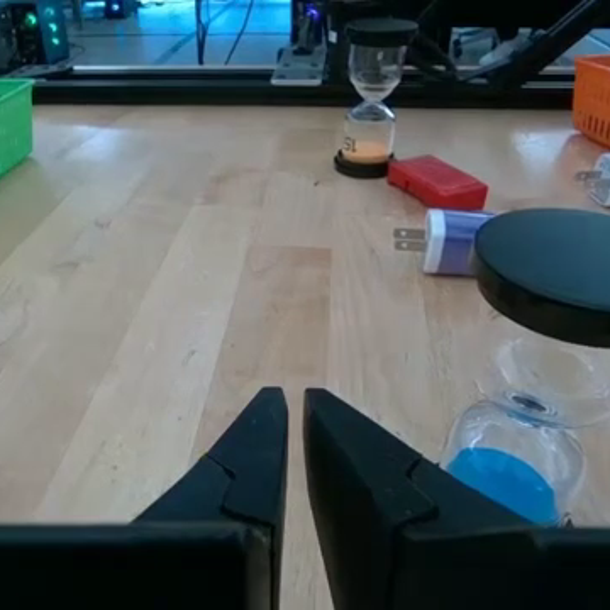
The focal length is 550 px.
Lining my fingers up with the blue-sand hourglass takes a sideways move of 60 mm right.
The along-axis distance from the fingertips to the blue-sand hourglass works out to 6 mm.
